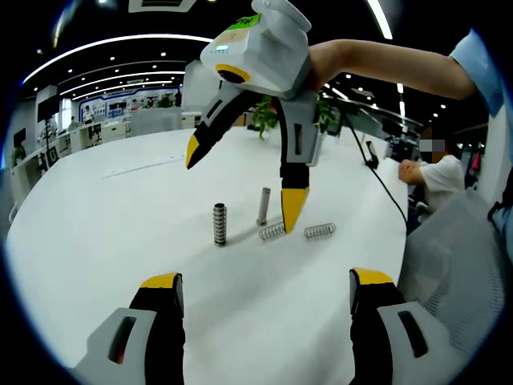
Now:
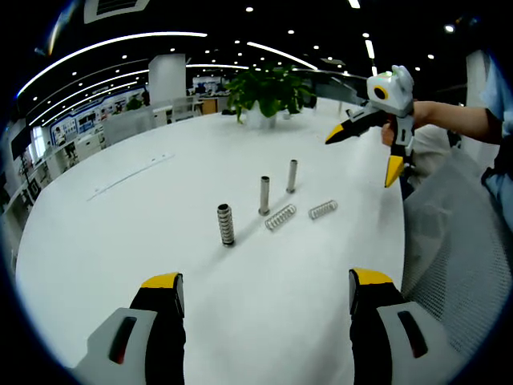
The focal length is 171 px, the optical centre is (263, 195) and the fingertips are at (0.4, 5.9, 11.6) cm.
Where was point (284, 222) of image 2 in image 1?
[278, 236]
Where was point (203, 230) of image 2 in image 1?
[199, 227]
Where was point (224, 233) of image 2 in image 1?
[217, 232]
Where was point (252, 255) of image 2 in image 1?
[240, 258]
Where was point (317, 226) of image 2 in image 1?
[310, 245]
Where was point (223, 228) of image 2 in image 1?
[216, 227]
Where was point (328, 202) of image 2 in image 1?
[326, 224]
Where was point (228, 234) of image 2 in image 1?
[220, 233]
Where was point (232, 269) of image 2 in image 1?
[217, 267]
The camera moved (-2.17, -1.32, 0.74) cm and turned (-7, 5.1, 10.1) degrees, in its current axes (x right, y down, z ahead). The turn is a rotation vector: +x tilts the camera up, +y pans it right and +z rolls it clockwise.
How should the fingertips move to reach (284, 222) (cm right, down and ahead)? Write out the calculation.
Match in image 1: (278, 236)
Lens distortion: small
Corrected for the turn = (278, 236) rotated by (7, -5.1, -10.1) degrees = (268, 213)
Shift in x = 268 - 284 = -16 px
Pixels from centre = 268 - 263 = 5 px
Depth = (focal length · move right - pixels from centre · move ahead) / shift = (171 · (-2.17) - 5 · 0.74) / (-16) = (-371.07 - 3.7) / (-16) = -374.77 / (-16) = 23.4 cm
Right of the camera ≈ 2.9 cm
Down from the camera ≈ 3.9 cm
Offset = (right, down, depth) - fingertips = (2.9, 3.9, 23.4) - (0.4, 5.9, 11.6) = (2.5, -2.0, 11.8) cm
Is that point where the fingertips would close? no
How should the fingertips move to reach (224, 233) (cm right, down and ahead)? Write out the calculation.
Match in image 1: (217, 232)
Lens distortion: small
Corrected for the turn = (217, 232) rotated by (7, -5.1, -10.1) degrees = (207, 220)
Shift in x = 207 - 224 = -17 px
Pixels from centre = 207 - 263 = -56 px
Depth = (focal length · move right - pixels from centre · move ahead) / shift = (171 · (-2.17) - (-56) · 0.74) / (-17) = (-371.07 - (-41.44)) / (-17) = -329.63 / (-17) = 19.4 cm
Right of the camera ≈ -4.5 cm
Down from the camera ≈ 4.6 cm
Offset = (right, down, depth) - fingertips = (-4.5, 4.6, 19.4) - (0.4, 5.9, 11.6) = (-4.9, -1.3, 7.8) cm
Is that point where the fingertips would close? no
